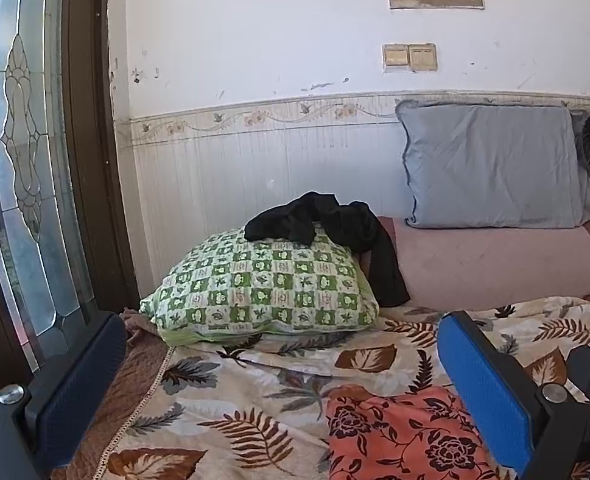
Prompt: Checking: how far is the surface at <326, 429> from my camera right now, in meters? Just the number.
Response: 0.578

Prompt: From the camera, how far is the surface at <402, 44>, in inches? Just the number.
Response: 39.8

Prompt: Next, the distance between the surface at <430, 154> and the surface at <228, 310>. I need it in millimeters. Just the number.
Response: 678

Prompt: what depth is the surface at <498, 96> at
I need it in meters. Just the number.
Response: 0.987

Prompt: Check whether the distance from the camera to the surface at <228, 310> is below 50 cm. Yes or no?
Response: no

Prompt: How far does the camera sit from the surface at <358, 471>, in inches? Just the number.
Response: 16.8

